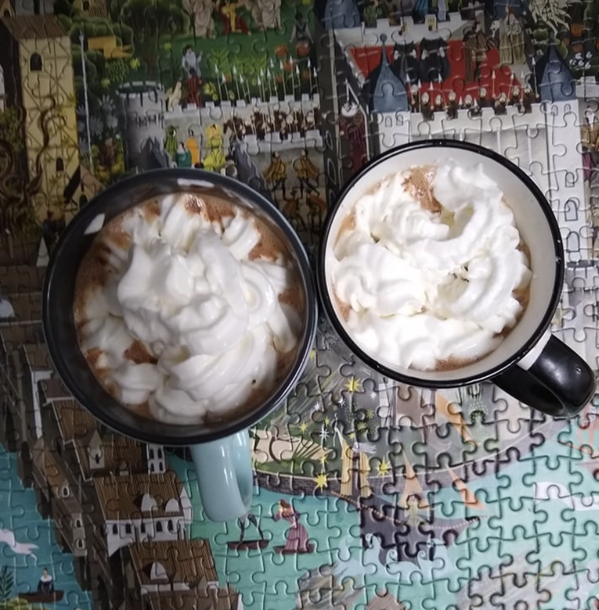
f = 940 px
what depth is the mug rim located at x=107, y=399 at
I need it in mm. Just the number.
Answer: 329
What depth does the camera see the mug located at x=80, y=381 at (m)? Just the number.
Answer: 0.324
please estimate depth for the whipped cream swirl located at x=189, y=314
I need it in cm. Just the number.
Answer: 30.9
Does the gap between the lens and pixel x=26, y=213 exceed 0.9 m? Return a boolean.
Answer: False
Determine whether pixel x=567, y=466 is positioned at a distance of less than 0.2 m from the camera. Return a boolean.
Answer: False
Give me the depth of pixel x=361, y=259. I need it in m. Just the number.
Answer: 0.332
